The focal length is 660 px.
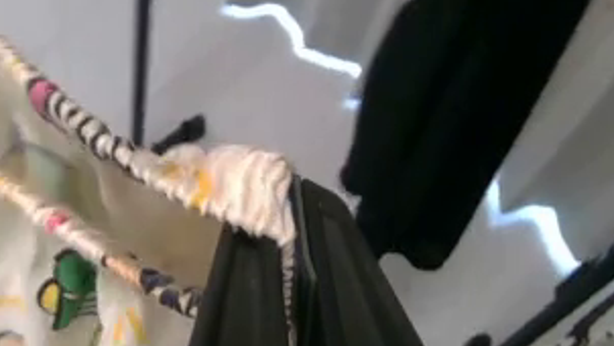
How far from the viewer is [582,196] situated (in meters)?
1.43

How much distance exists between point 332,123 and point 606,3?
0.57 meters

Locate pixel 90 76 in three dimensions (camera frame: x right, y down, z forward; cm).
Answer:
(-47.6, -21.3, 142.0)

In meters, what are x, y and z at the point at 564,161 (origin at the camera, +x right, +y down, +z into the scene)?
(0.518, -0.020, 1.408)

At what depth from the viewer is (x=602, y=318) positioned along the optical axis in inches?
30.64

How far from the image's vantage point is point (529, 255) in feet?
4.62

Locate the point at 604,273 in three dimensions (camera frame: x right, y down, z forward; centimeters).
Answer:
(32.4, 11.2, 75.5)

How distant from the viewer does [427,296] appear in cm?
129.7

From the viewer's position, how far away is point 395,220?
0.80 m

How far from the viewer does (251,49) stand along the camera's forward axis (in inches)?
62.00

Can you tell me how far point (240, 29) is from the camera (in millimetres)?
1604

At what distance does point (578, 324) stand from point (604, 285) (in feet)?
0.18

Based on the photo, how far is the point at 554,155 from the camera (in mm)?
1414

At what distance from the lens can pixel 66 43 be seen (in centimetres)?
145.6
